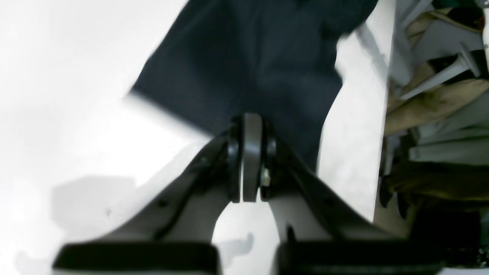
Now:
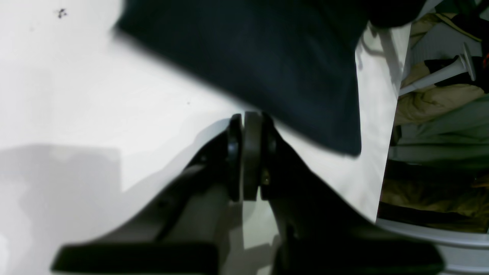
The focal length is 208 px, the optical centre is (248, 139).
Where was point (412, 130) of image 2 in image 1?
[430, 128]
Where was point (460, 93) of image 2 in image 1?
[470, 89]
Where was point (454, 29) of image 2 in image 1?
[451, 24]
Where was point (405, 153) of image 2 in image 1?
[428, 152]
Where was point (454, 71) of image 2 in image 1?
[457, 70]
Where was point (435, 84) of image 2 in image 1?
[442, 84]
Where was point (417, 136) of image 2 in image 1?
[436, 134]
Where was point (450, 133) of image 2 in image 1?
[469, 127]
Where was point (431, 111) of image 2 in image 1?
[443, 109]
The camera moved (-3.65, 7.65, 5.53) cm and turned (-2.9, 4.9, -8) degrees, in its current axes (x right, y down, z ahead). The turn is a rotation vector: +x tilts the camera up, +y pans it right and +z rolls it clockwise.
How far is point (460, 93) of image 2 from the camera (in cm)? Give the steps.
In image 1: (470, 89)
Lens distortion: too large to triangulate
Depth by eye ≈ 99.0 cm
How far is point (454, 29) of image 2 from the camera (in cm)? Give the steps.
In image 1: (451, 24)
Lens distortion: too large to triangulate
Depth by eye ≈ 107.0 cm
